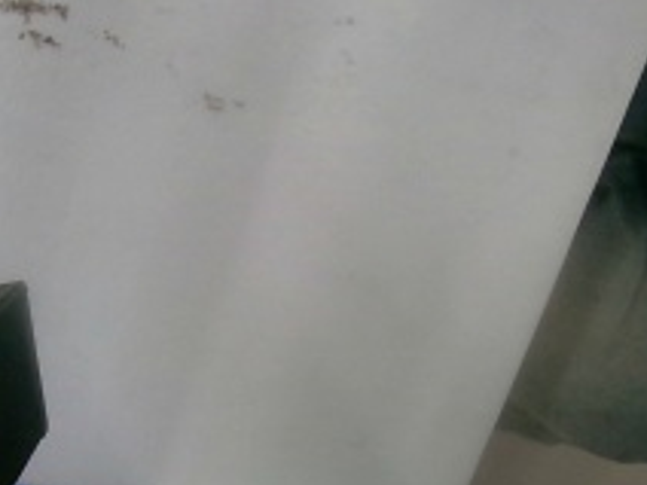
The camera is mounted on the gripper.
Which of the two, pixel (602,382) or pixel (184,41), is further from the camera? Return JSON.
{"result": "pixel (602,382)"}
Guess how far pixel (62,285) is from the lens. Use millimeters. Return JSON.
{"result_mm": 271}
What's the depth of pixel (224,120) in this frame (millimeters)? Return JSON.
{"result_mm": 263}
Between pixel (245,224) and pixel (224,120), what's the distance (millimeters)? Return JSON.
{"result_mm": 42}
How far is pixel (602,382) from pixel (184,41) (millimeters)? Return JSON.
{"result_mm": 326}
